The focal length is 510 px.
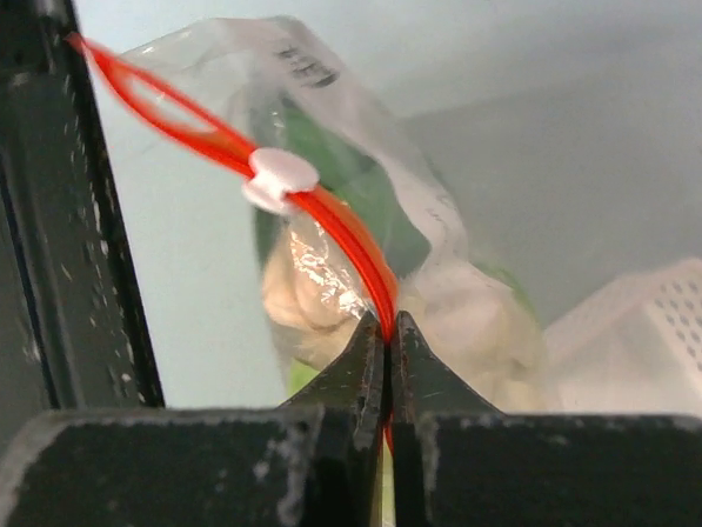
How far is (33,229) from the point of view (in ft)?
1.241

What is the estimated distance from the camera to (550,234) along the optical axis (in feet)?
1.261

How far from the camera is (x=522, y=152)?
15.18 inches

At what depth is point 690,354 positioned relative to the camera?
1.194 feet

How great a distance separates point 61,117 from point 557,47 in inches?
14.93

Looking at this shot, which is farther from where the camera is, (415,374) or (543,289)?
(543,289)

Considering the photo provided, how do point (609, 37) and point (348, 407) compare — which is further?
point (609, 37)

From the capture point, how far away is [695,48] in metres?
0.389

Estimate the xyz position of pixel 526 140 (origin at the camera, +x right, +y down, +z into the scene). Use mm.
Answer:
(138, -96, 386)

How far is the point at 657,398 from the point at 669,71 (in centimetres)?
26.4

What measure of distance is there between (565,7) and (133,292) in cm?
39.9

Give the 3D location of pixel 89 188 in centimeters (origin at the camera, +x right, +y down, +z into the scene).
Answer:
(-18.9, -5.4, 38.1)

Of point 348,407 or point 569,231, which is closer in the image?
point 348,407

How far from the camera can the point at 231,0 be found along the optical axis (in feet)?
1.268

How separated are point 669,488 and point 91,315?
40.6 centimetres

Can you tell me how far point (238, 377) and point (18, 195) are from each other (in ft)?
0.667

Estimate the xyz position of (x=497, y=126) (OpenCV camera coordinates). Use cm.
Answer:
(11.5, -10.7, 38.6)

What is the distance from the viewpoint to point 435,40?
387mm

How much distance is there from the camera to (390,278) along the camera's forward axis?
0.123 metres

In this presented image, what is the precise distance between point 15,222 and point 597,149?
1.441ft

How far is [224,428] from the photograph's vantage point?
1.38 inches
